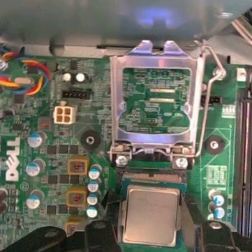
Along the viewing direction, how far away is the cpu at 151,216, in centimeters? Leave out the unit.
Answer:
15.4
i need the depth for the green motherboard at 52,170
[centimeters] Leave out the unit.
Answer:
16.7
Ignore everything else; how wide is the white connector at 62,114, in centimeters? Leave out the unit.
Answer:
1.2
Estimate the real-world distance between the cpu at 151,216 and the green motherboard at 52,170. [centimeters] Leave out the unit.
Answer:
6.4
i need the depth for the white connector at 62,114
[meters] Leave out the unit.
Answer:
0.156
